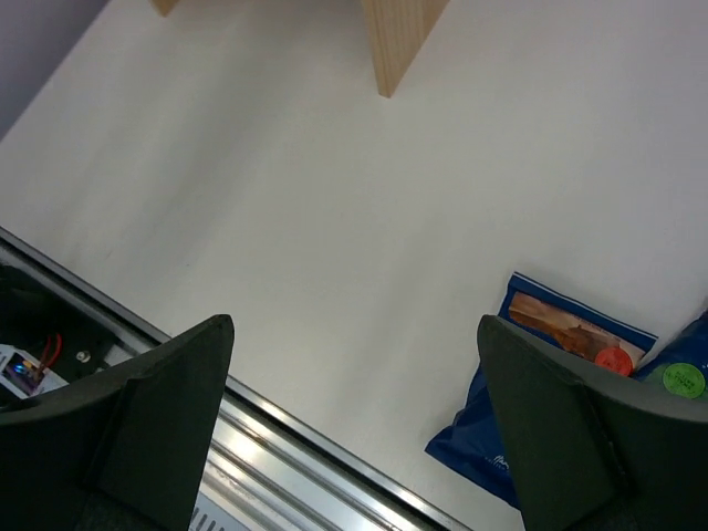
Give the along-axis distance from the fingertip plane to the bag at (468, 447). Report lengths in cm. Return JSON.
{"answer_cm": 4.3}
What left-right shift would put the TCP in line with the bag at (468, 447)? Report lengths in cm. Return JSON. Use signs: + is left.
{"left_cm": -9.8}
